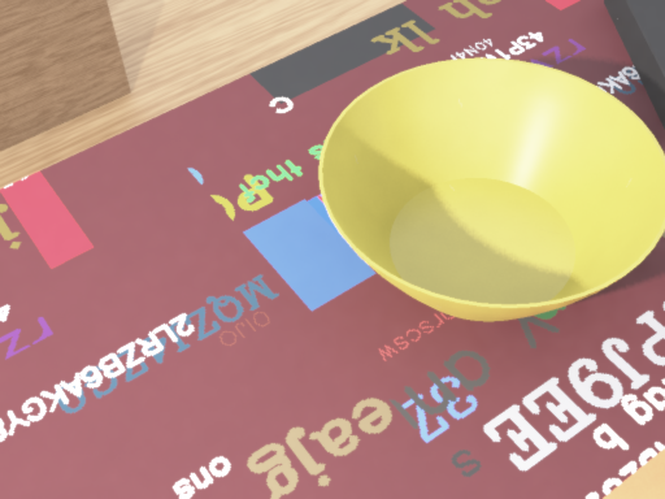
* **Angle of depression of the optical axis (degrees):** 50°
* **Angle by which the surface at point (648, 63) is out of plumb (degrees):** 1°
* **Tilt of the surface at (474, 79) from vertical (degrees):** 27°
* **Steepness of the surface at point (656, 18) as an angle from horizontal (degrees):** 0°
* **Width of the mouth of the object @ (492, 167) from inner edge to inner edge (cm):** 12.8 centimetres
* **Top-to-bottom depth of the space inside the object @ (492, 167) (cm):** 4.4 centimetres
